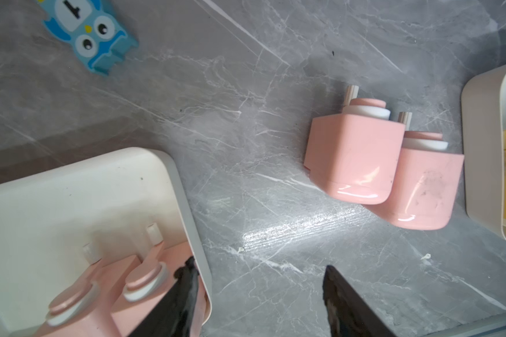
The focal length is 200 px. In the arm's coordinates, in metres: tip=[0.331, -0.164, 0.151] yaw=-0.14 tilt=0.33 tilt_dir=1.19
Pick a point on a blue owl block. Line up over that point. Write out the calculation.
Blue owl block: pixel (86, 32)
Going straight down, the gripper lands at: (253, 194)
Gap right in the picture ~ -0.145 m
Gap up in the picture ~ 0.150 m
Picture right, in the arm's axes = (cos(yaw), sin(yaw)) = (cos(-0.14), sin(-0.14)) = (0.990, -0.140)
Picture up, in the arm's axes = (-sin(yaw), cos(yaw)) = (0.140, 0.990)
Move = gap right * picture right + gap up * picture up = -0.145 * (0.990, -0.140) + 0.150 * (0.140, 0.990) = (-0.123, 0.169) m
Goal = tip + move = (0.331, -0.164) + (-0.123, 0.169) = (0.208, 0.005) m
Distance to move = sqrt((-0.123)**2 + 0.169**2) = 0.209 m
Lined up to begin with (within 0.02 m)? 0.209 >= 0.02, so no
